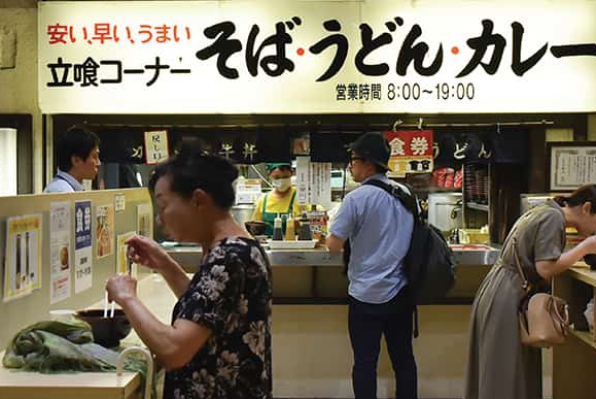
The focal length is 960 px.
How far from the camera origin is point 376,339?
5.55m

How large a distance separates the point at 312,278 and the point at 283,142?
36.5 inches

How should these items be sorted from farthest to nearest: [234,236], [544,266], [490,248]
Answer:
[490,248], [544,266], [234,236]

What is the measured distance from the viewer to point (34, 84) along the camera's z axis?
6.42 metres

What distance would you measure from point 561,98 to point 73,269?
146 inches

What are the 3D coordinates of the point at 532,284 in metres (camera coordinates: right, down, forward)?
(1.14, 0.41, 4.70)

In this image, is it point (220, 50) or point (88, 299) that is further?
point (220, 50)

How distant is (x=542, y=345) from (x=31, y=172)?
11.7 ft

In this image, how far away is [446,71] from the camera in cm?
619

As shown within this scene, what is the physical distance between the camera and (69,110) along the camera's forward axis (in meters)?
6.15

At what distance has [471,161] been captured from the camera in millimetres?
6486

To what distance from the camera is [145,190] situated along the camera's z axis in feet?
16.9

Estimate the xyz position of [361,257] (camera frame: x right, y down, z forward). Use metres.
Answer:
(0.36, 0.33, 5.50)

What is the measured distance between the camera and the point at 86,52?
617 centimetres

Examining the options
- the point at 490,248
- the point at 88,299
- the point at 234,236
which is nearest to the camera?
the point at 234,236

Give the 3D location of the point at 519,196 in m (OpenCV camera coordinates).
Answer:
(1.48, -0.02, 6.51)

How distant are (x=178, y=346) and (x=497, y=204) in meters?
4.55

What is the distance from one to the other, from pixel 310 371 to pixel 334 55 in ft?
6.78

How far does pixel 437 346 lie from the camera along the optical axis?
629cm

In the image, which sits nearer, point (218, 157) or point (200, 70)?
point (218, 157)

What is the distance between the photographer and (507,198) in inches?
258

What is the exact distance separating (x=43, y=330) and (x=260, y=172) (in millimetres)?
3873
